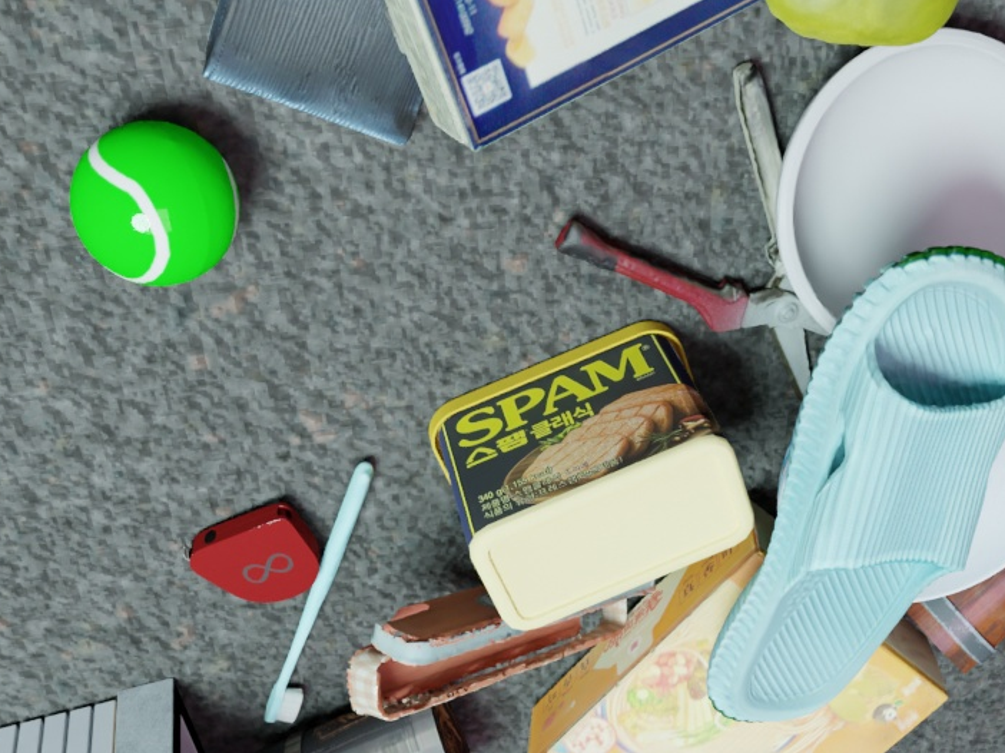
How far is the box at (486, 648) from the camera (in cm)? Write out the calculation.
Endpoints: (348, 691), (630, 595)
Actual size ≈ 15.2 cm
Size in the image = √((630 − 348)² + (691 − 595)²) = 298 px
Focal length ≈ 1310 px
Distance from the camera = focal length × actual size ÷ size in the image = 1310 × 15.2 ÷ 298 = 66.8 cm
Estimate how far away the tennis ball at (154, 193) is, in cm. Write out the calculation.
Endpoints: (68, 204), (238, 204)
Actual size ≈ 6.9 cm
Size in the image = 238 − 68 = 170 px
Distance from the camera = focal length × actual size ÷ size in the image = 1310 × 6.9 ÷ 170 = 53.2 cm
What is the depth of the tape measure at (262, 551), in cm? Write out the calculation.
Endpoints: (189, 549), (321, 549)
Actual size ≈ 6.8 cm
Size in the image = 321 − 189 = 132 px
Distance from the camera = focal length × actual size ÷ size in the image = 1310 × 6.8 ÷ 132 = 67.5 cm
